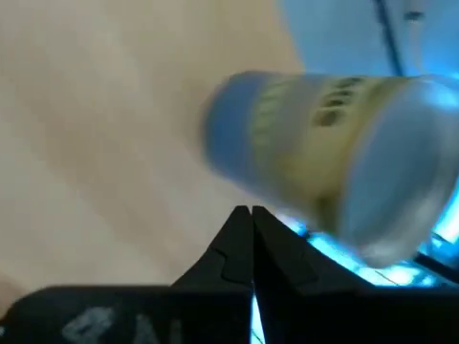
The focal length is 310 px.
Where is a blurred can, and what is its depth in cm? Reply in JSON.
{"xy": [338, 154], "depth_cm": 10.2}
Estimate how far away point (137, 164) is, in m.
0.157
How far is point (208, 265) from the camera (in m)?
0.065
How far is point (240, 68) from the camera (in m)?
0.168
